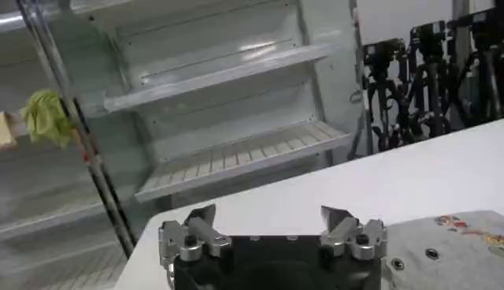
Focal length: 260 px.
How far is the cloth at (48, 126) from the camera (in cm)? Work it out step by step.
True span ~ 19.5 cm
Endpoints: (33, 94), (57, 145)
Span in the image = sqrt((57 - 33)**2 + (145 - 94)**2) = 56 px
Distance = focal length * true span / span in the image = 260 * 19.5 / 56 = 90.5 cm
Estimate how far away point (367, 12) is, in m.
1.502
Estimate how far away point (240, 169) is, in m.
1.049
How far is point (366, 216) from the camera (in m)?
0.458
